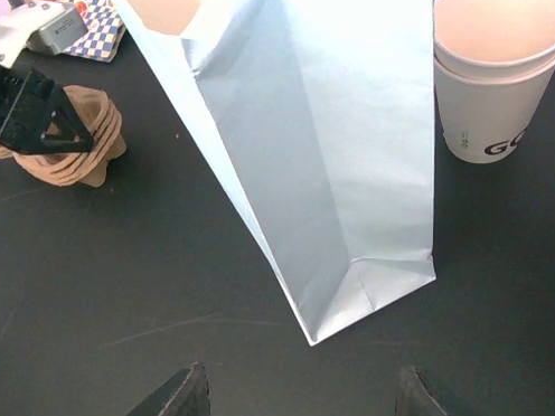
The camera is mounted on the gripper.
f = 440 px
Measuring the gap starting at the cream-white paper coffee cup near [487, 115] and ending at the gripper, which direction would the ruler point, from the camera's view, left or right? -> Left.
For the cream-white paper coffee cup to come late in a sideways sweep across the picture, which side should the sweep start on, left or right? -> Left.
